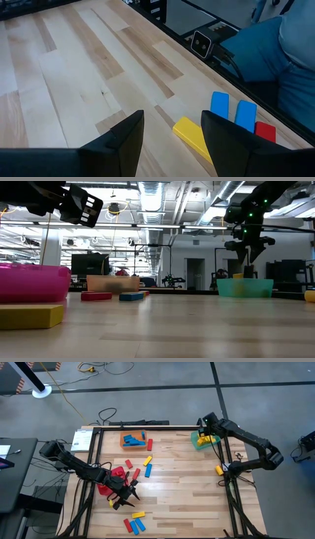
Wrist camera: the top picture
Input: Next target the yellow block at x=193, y=136: what gripper-frame move gets the fingertips there?
1) 4cm to the left / 7cm down / 8cm forward
2) 4cm to the right / 7cm up / 8cm forward
3) 4cm to the right / 7cm down / 8cm forward
4) 4cm to the left / 7cm up / 8cm forward
Output: 3) 4cm to the right / 7cm down / 8cm forward
